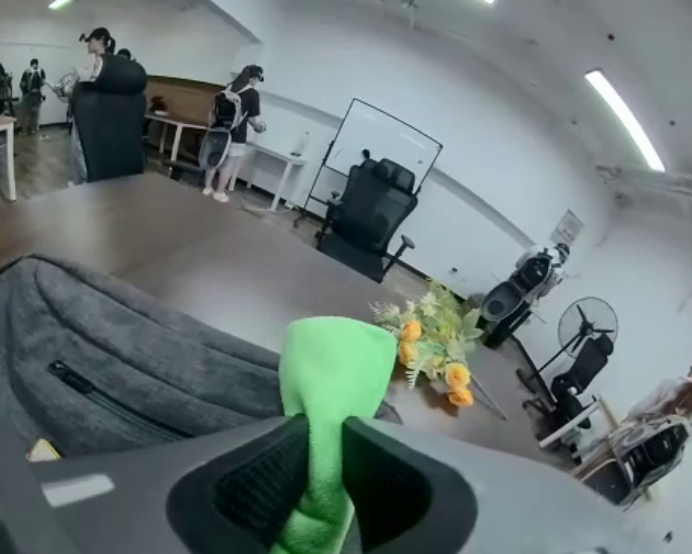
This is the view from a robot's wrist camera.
Prompt: what depth is point (203, 124) at
Response: Around 105.4 inches

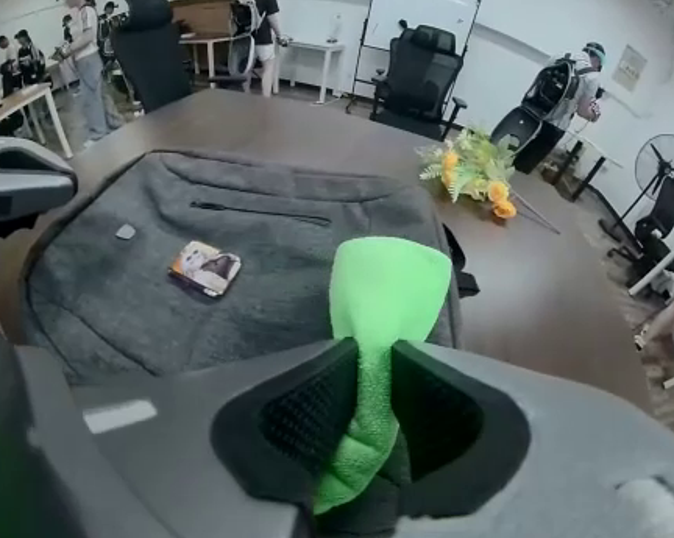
Prompt: what depth is the backpack at (290, 311) at
Response: Around 7.2 inches

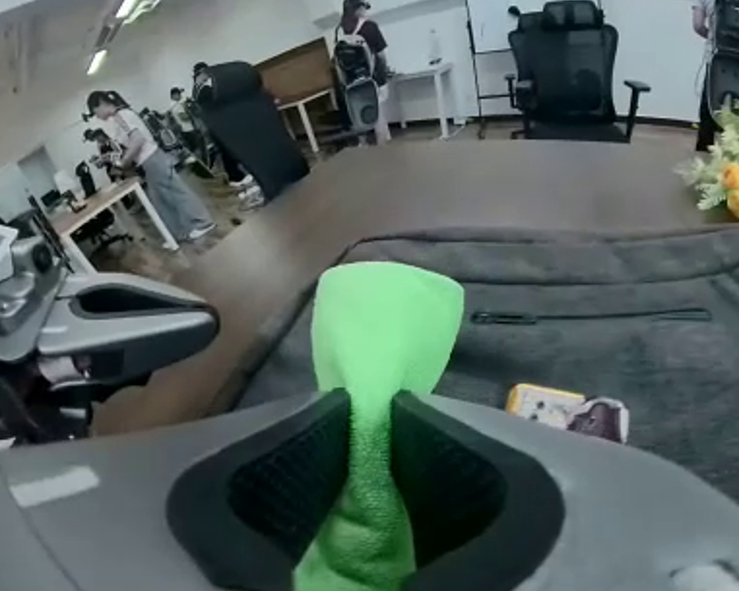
Prompt: what depth is the cloth at (377, 345) at
Response: Around 4.4 inches

